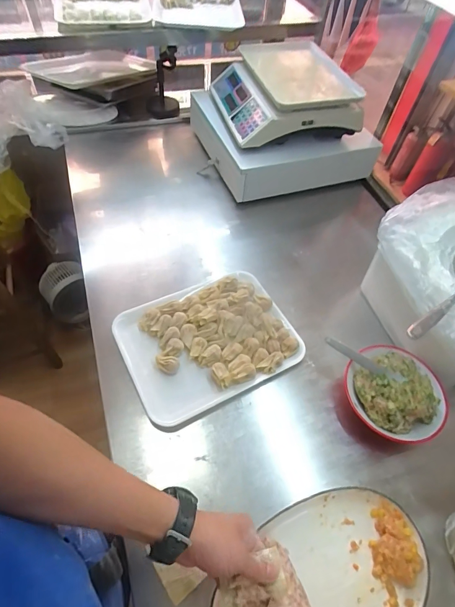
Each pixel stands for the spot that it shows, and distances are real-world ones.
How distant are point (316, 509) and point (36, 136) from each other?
3.739ft

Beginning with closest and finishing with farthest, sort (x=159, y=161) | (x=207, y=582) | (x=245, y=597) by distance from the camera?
1. (x=245, y=597)
2. (x=207, y=582)
3. (x=159, y=161)

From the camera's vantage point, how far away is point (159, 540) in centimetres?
37.2

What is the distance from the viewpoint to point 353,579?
0.508 m

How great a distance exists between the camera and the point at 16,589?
24.4 centimetres

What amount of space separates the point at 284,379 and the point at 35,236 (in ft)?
3.713

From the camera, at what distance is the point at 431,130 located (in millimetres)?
2044

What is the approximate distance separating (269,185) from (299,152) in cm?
10.6

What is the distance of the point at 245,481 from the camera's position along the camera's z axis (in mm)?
580

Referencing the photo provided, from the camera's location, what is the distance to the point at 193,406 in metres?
0.636

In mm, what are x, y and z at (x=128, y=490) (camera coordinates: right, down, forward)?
(-100, 188, 363)

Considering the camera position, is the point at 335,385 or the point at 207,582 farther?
the point at 335,385

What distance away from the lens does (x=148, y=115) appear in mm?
1153

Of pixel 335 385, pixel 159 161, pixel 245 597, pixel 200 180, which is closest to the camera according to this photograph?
pixel 245 597

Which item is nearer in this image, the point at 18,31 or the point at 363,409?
the point at 363,409

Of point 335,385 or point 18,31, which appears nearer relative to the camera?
point 335,385

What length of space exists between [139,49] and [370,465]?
134.7 centimetres

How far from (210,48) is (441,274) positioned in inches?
49.00

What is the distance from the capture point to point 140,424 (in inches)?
24.77

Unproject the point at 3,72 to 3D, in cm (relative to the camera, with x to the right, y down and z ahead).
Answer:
(-74.5, -76.8, 120.1)

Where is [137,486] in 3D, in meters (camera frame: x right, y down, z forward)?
(-0.092, 0.189, 0.373)

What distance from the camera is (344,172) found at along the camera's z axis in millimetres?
986

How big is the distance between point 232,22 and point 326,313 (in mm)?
1039
